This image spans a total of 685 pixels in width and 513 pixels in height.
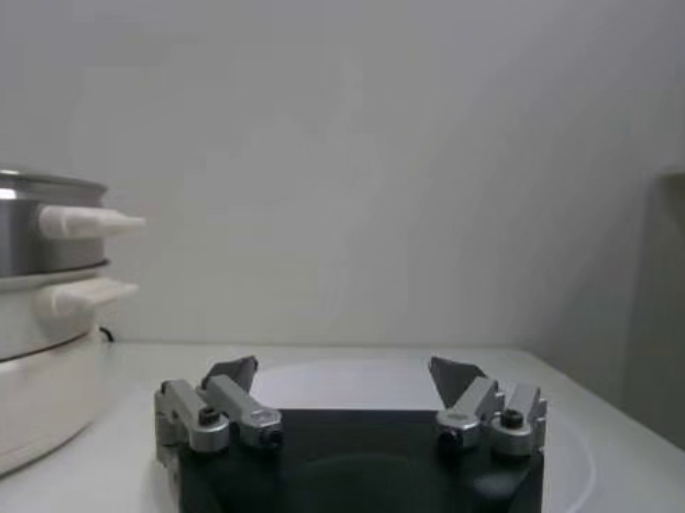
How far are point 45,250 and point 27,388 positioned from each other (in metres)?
0.101

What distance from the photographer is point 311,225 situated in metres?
0.693

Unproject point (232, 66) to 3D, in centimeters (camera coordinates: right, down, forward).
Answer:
(-16.3, -28.0, 67.6)

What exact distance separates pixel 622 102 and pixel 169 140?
67.0 centimetres

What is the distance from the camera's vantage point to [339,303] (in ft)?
2.306

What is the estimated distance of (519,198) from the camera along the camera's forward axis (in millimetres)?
697

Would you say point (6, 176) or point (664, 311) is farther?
point (664, 311)

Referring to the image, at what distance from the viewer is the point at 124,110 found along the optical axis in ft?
2.229

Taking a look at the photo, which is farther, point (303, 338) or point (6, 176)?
point (303, 338)

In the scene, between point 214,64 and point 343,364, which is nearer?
point 343,364

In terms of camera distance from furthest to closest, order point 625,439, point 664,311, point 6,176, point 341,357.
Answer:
point 664,311 > point 341,357 > point 625,439 > point 6,176

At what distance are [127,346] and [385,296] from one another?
393mm

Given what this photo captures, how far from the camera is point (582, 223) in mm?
704

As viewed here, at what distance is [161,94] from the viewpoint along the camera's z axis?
26.70 inches

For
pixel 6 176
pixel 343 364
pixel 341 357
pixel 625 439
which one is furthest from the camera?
pixel 341 357

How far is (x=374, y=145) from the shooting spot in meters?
0.686

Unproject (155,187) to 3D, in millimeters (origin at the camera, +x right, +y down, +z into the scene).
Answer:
(-283, -104, 687)

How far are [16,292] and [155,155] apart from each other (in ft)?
1.364

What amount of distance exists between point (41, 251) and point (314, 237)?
410mm

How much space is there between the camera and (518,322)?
71.3 cm

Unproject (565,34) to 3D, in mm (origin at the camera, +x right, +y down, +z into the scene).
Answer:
(321, -321, 681)

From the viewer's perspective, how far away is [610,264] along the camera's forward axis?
711mm

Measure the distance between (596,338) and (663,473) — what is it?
0.389 m
